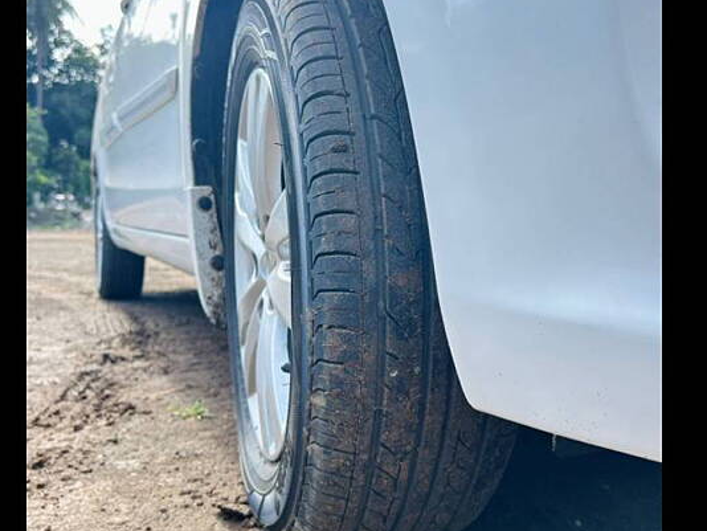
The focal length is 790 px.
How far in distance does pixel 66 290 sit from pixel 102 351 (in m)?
2.04

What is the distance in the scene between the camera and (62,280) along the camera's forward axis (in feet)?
17.9

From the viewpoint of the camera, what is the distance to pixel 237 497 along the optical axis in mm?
1579

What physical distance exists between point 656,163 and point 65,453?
61.9 inches

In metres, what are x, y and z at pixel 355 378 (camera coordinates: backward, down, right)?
(-1.05, 0.15, 0.00)

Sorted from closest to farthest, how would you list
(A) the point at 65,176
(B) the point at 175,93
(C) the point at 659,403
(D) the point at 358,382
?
1. (C) the point at 659,403
2. (D) the point at 358,382
3. (B) the point at 175,93
4. (A) the point at 65,176

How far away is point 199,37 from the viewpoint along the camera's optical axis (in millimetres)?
1781

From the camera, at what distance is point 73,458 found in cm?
182

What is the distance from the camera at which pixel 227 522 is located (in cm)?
147

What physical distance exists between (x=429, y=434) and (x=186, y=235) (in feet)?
4.07

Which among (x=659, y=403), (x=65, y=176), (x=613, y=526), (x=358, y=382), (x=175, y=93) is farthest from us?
(x=65, y=176)

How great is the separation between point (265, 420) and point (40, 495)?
0.53 metres

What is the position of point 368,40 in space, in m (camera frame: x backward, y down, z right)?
(-1.13, -0.32, 0.02)

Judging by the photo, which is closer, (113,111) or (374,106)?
(374,106)

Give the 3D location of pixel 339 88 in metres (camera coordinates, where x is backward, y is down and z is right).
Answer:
(-1.11, -0.25, -0.02)

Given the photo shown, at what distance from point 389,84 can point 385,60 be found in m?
0.04

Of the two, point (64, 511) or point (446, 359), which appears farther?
point (64, 511)

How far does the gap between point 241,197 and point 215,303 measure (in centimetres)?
32

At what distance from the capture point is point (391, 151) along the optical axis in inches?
42.1

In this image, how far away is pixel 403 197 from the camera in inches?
41.5

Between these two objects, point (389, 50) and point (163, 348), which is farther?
point (163, 348)

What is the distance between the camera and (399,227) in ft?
3.44

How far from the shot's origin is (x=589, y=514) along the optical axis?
146 cm
